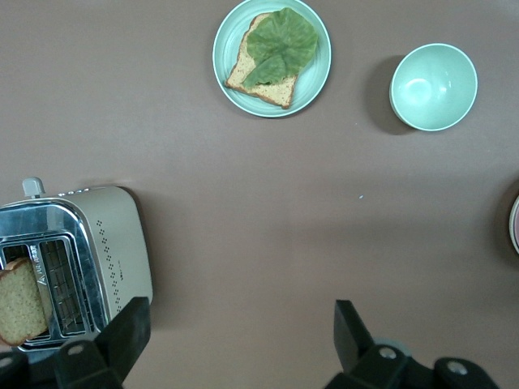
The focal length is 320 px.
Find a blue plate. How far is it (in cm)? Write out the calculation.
Pixel: (312, 77)
Endpoints: (212, 58), (331, 58)
Apparent size = 331 - 212 = 119 px
Real size ≈ 20.0 cm
Distance from the camera = focal length × real size / apparent size = 320 × 20.0 / 119 = 53.8 cm
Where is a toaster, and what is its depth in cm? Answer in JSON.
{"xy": [82, 237], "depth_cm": 41.5}
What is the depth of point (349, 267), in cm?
59.3
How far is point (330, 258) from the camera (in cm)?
59.2
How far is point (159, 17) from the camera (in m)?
0.542
